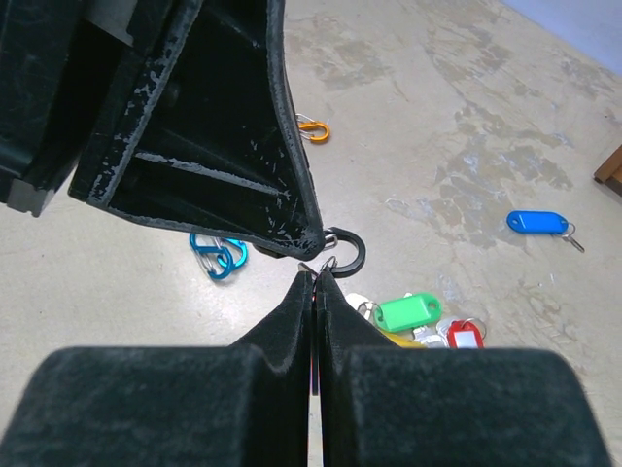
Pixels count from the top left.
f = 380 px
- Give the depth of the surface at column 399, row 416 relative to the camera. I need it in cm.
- 3.0 centimetres, roughly.
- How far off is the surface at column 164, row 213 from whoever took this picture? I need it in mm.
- It's about 118 millimetres away.
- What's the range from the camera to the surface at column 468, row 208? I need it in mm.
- The camera is 320 millimetres from the surface at column 468, row 208.
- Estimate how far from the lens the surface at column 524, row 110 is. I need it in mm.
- Around 387 millimetres.
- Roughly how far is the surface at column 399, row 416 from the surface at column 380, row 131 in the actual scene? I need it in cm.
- Straight line: 35.7 centimetres.
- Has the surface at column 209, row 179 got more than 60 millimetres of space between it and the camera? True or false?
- True
